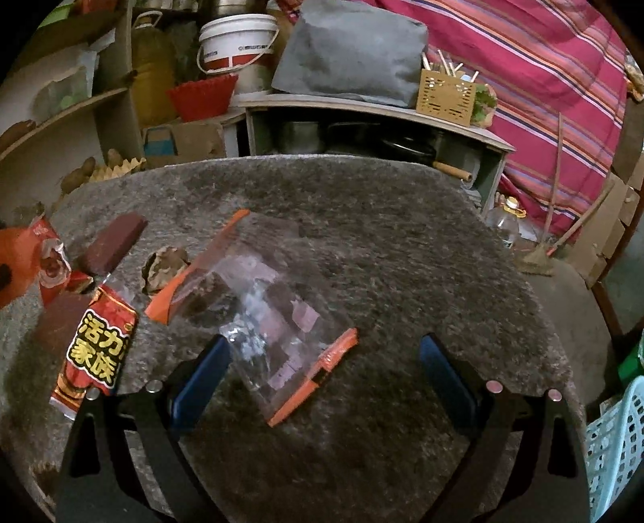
Determine whether point (524, 314) is located at a distance greater than 0.25m from the camera. Nope
What depth would a depth sensor at the camera report for point (469, 225) in metres? 0.227m
Point (349, 346) and point (358, 162): which one is nearer to the camera? Point (349, 346)
So how far is point (408, 410) from point (296, 177) in metres? 0.264m
What's the depth of point (408, 410) in this frame in metres? 0.108m
